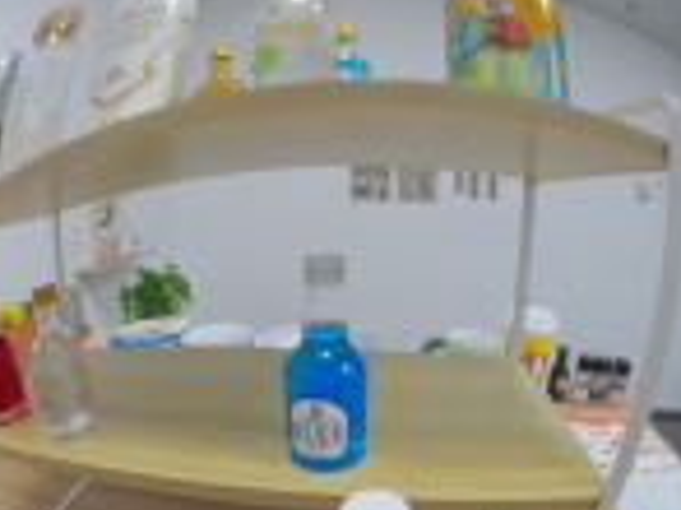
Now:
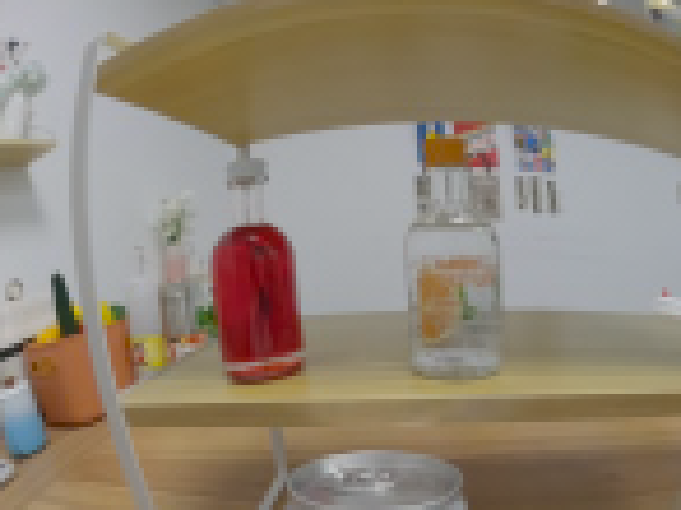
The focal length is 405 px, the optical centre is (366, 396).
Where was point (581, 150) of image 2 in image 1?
hidden
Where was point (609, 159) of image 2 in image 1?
hidden
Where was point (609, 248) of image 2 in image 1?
[548, 238]
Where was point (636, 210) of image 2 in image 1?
[584, 203]
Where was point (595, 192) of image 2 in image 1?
hidden
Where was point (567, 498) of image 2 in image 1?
out of view
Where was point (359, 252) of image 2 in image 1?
[290, 230]
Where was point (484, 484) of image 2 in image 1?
hidden
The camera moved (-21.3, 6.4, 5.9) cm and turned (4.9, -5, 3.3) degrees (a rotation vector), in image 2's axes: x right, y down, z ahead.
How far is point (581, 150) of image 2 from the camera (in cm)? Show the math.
Same point in image 1: hidden, so can't triangulate
Estimated depth: about 151.5 cm
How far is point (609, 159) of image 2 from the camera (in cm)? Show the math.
Same point in image 1: hidden, so can't triangulate
Estimated depth: about 150.4 cm
